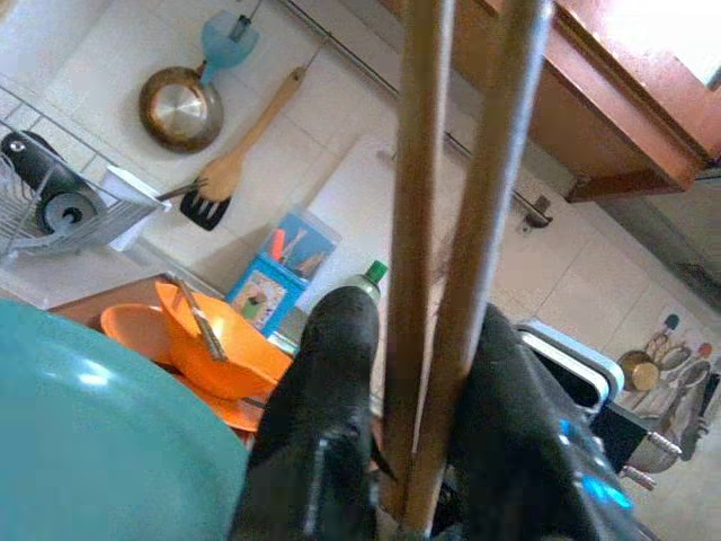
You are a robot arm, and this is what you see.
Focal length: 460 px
Input: Tell me the distance from the viewpoint to the spot at pixel (501, 91). Tell me briefly.
Output: Somewhere near 6.1 centimeters.
Input: From where the camera is, is the spot at pixel (302, 268) the more distant one compared to the spot at pixel (394, 309)? Reply YES or NO.
Output: YES.
Input: Find the distance between the spot at pixel (53, 373) and the camera. Tell me briefly.
Output: Close to 29.0 centimeters.
Input: The spot at pixel (214, 221) vs the spot at pixel (541, 380): how much deeper into the scene is the first? Tell me briefly.
Output: Close to 74.5 centimeters.
Input: Less than 50 centimeters from the camera: is that where the spot at pixel (246, 54) is? Reply YES or NO.
Output: NO.
